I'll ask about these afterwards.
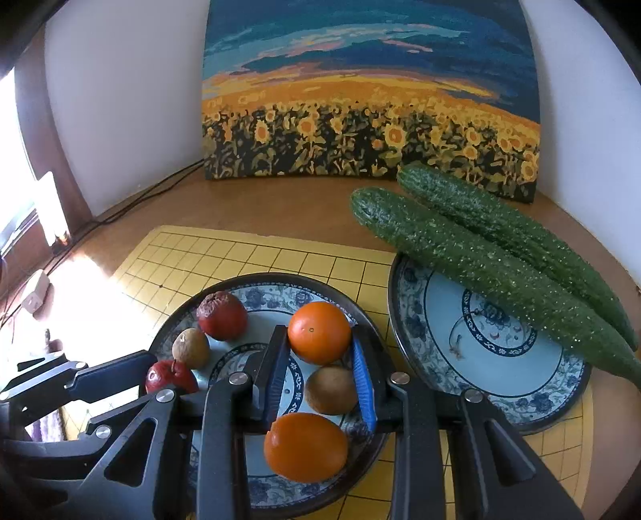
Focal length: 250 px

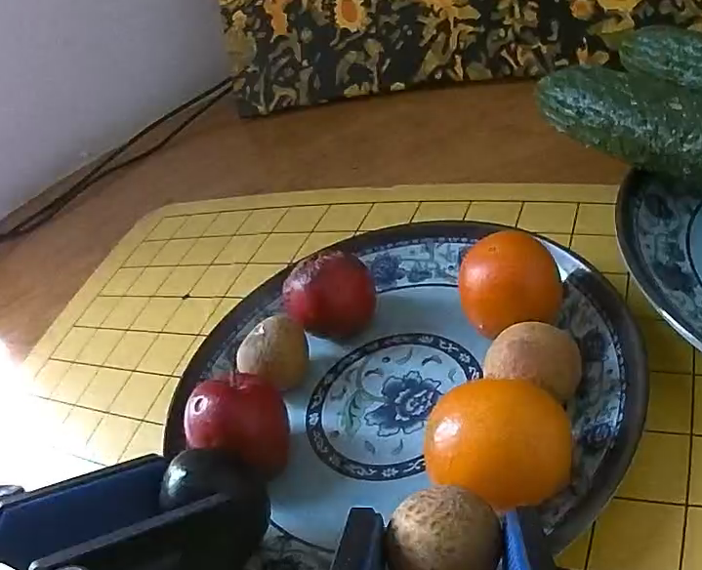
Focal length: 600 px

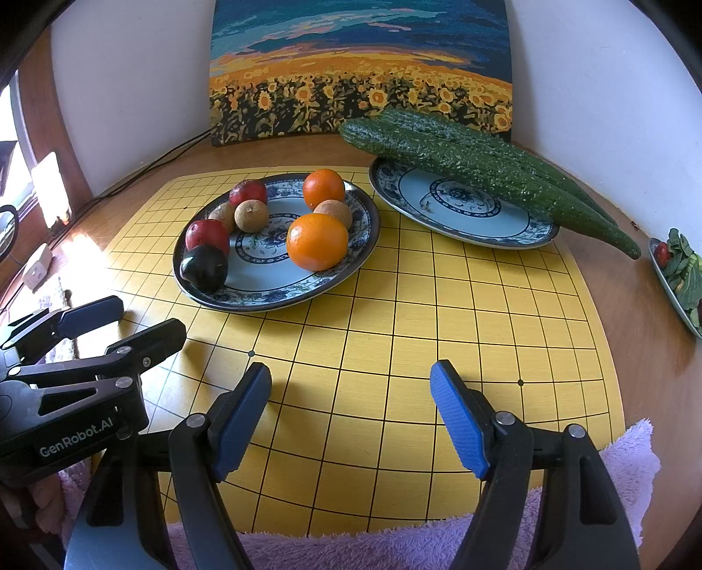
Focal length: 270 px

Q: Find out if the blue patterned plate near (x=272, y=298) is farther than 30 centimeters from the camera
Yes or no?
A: no
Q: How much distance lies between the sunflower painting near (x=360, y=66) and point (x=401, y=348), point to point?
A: Roughly 39.3 centimeters in a straight line.
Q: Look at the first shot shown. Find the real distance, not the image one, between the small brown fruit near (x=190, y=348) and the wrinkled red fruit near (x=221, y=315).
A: Best guess: 2.7 centimeters.
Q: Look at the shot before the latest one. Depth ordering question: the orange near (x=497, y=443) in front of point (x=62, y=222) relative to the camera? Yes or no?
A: yes
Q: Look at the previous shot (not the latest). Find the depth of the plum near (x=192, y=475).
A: Roughly 13.9 centimeters from the viewpoint.
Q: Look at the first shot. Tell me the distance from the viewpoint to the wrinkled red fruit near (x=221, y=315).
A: 12.6 centimeters from the camera.
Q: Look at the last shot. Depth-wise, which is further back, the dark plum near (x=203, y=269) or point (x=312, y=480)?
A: Looks like the dark plum near (x=203, y=269).
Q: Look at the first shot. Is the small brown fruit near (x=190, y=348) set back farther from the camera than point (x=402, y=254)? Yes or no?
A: no
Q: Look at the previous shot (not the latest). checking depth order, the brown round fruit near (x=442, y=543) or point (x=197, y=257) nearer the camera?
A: the brown round fruit near (x=442, y=543)
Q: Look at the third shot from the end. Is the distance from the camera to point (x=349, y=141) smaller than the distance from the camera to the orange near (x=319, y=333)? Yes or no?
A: no
